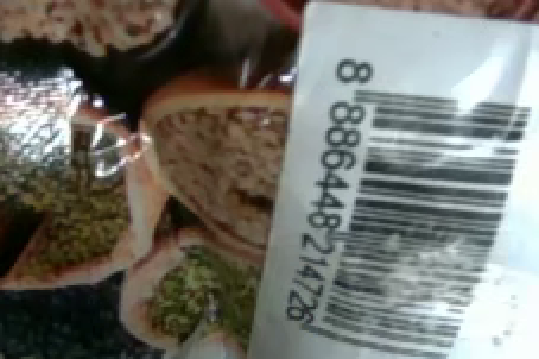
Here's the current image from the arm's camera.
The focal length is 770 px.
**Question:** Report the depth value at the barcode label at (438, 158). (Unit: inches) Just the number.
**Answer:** 2.6

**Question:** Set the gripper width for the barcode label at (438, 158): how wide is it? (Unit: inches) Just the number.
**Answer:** 0.5

